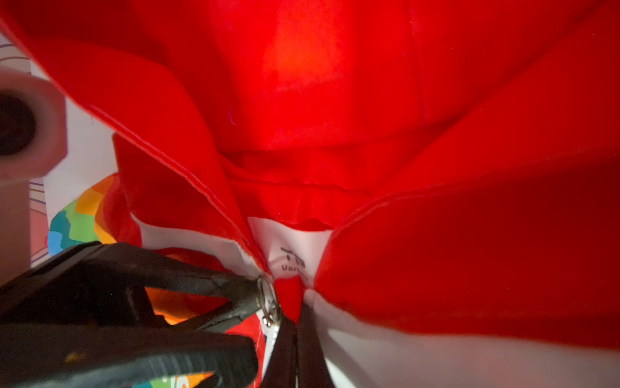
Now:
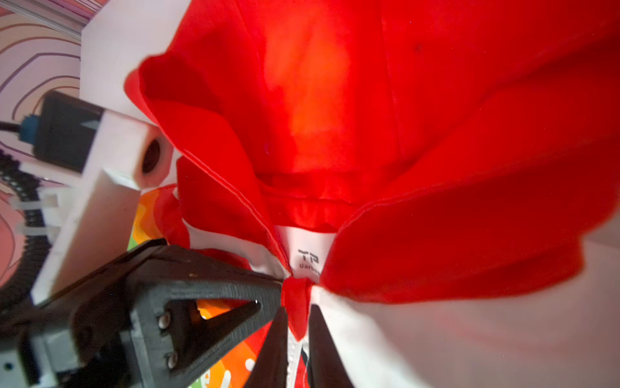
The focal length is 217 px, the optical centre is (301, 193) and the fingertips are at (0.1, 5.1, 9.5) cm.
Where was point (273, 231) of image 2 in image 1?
[244, 225]
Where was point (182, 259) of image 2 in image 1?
[124, 264]
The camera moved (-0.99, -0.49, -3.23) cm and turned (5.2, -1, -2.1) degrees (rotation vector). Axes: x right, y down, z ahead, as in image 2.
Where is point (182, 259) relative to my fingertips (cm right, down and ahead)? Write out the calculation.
In image 1: (124, 264)
Lens distortion: small
Corrected for the turn = (124, 264) rotated by (-5.2, 1, 2.1) degrees = (122, 279)
Shift in x = 122 - 182 = -60 px
Pixels from centre = 122 - 301 = -179 px
Depth = (focal length * move right - pixels from centre * move ahead) / shift = (217 * (-0.99) - (-179) * (-3.23)) / (-60) = (-214.83 - 578.17) / (-60) = -793 / (-60) = 13.2 cm
Right of the camera ~ -7.2 cm
Down from the camera ~ 3.7 cm
From the fingertips = (right, down, depth) - fingertips = (-7.2, 3.7, 13.2) - (0.1, 5.1, 9.5) = (-7.3, -1.4, 3.7) cm
Would the fingertips close on that exact spot? no
